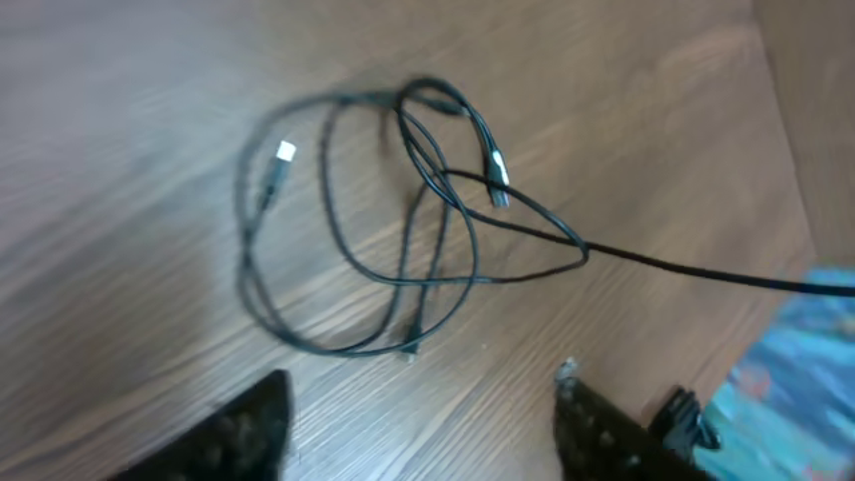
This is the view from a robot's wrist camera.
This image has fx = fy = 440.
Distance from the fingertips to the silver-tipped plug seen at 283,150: 262mm.
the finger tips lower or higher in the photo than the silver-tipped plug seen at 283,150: Lower.
